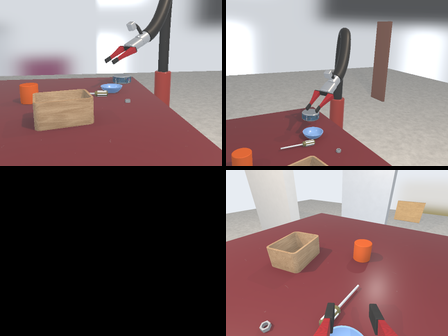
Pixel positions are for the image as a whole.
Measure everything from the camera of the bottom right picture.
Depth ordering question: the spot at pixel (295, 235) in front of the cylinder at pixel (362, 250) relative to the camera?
No
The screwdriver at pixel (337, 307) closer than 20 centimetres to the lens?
No
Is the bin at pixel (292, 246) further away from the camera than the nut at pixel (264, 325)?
Yes
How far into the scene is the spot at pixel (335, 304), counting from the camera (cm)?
28.3 centimetres
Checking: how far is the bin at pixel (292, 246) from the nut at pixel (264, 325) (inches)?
11.2 inches
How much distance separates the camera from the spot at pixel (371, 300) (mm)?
293 millimetres
